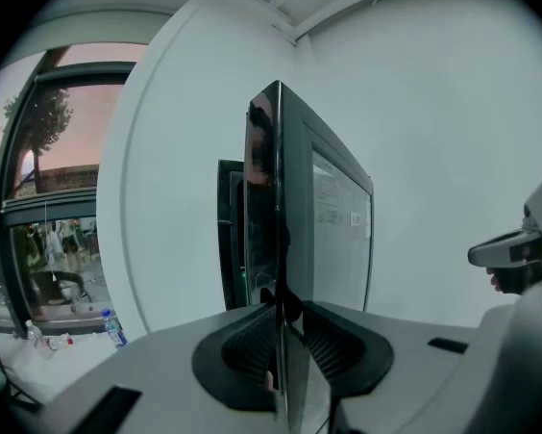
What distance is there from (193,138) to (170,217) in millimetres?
327

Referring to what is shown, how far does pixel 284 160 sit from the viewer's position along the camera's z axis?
98 mm

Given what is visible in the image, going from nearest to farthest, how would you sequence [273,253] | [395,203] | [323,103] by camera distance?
[273,253], [395,203], [323,103]

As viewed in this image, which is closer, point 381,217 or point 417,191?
point 417,191

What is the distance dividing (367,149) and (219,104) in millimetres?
761

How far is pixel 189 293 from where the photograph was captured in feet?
1.601

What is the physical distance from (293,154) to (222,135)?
63.4 centimetres

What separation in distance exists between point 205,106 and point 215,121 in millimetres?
90

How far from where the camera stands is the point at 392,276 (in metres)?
0.530

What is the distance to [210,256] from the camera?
1.795ft

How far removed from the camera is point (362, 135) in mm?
639

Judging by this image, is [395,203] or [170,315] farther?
[395,203]

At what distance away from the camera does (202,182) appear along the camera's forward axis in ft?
1.798

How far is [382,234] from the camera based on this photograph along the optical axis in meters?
0.580

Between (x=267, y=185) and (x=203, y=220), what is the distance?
1.687 feet

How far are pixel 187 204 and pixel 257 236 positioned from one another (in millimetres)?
514

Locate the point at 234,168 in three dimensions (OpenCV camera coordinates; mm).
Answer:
(-63, -83, 245)

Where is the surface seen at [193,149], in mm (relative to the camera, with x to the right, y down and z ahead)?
(-310, -269, 529)

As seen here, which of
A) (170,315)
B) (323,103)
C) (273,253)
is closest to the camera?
(273,253)

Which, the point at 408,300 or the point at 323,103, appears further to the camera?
the point at 323,103

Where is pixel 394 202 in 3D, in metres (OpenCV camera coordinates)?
(0.569, -0.077, 0.538)

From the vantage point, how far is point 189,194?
51.9 centimetres

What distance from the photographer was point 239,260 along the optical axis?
24.7cm
